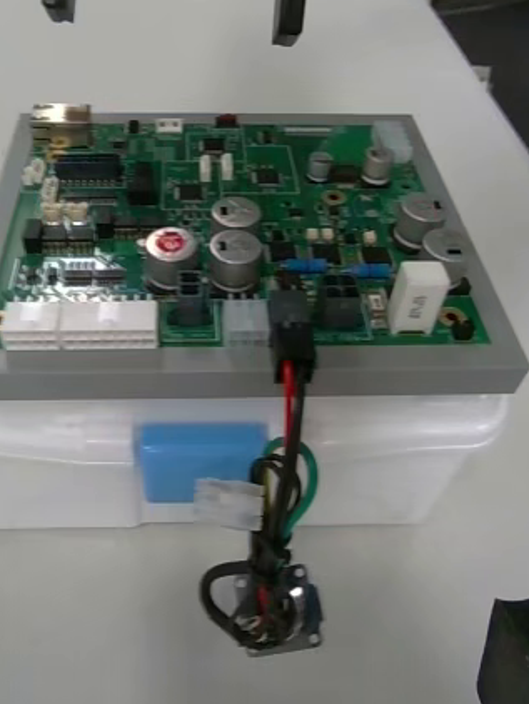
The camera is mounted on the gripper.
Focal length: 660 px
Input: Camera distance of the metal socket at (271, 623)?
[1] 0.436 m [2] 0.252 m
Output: [2]
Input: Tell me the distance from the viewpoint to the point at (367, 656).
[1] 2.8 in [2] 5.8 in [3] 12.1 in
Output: [3]
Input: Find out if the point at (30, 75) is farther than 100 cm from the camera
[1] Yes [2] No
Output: [2]
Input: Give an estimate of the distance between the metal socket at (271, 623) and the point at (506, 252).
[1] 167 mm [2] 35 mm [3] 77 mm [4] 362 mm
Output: [4]
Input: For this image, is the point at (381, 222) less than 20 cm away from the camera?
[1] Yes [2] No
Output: [2]
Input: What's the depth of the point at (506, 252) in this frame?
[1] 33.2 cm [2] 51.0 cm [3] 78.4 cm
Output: [2]
